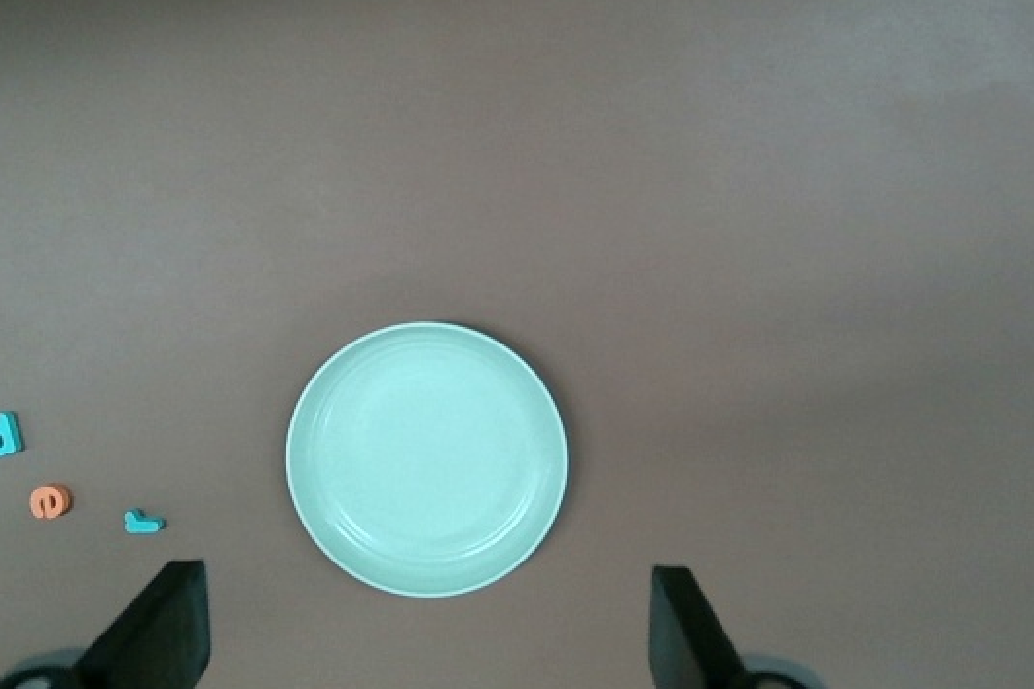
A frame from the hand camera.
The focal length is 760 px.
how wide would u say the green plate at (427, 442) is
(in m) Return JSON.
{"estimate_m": 0.198}
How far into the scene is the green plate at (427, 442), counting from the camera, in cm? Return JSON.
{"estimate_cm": 55.0}
